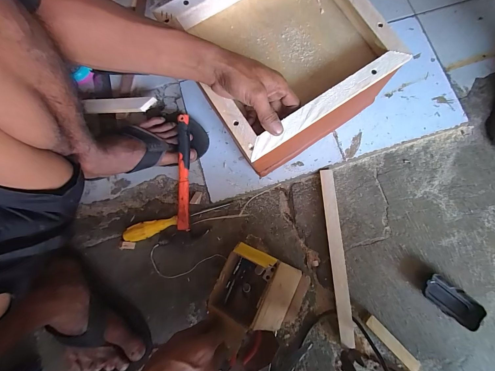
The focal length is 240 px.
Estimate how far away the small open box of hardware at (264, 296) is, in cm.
43.0
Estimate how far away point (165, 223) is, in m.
0.48
